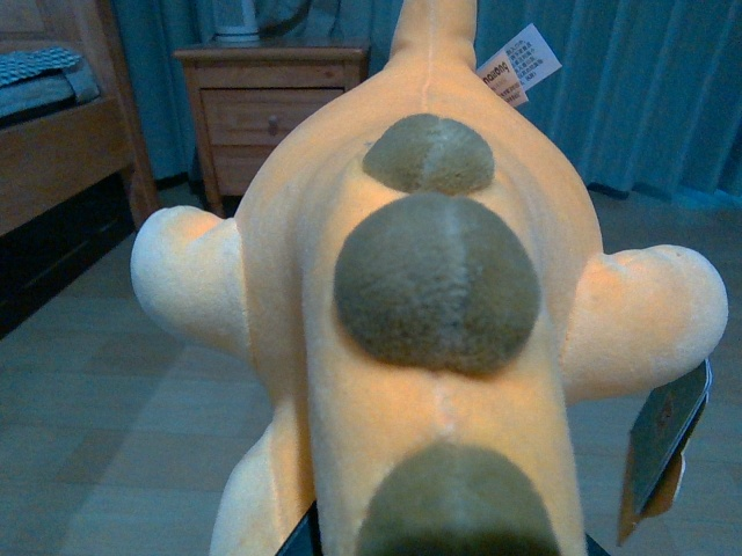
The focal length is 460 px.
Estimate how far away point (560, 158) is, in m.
0.128
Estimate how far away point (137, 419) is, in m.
0.787
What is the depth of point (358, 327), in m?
0.058
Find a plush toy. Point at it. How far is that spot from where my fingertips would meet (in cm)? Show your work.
Where the fingertips would meet: at (407, 386), depth ≈ 10.0 cm
Plush toy: at (419, 292), depth ≈ 5.4 cm
Ahead = object depth - fingertip depth = 5.4 - 10.0 = -4.6 cm
Right of the fingertips ≈ -0.2 cm
Down from the fingertips ≈ -2.1 cm
Total distance = √(ahead² + right² + down²) = √((-4.6)² + (-0.2)² + (-2.1)²) = 5.1 cm
